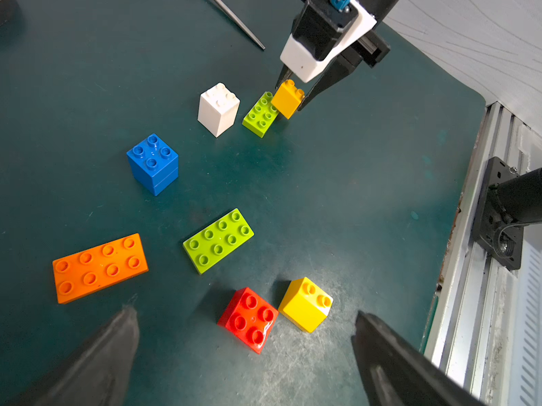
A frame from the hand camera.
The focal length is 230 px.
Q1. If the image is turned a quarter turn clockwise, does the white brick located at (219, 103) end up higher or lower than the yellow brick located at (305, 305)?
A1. higher

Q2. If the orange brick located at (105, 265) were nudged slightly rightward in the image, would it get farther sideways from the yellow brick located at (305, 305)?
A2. no

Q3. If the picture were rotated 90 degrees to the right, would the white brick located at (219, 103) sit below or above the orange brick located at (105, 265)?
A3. below

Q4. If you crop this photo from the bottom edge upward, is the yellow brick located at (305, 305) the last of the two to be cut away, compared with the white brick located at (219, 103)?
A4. no

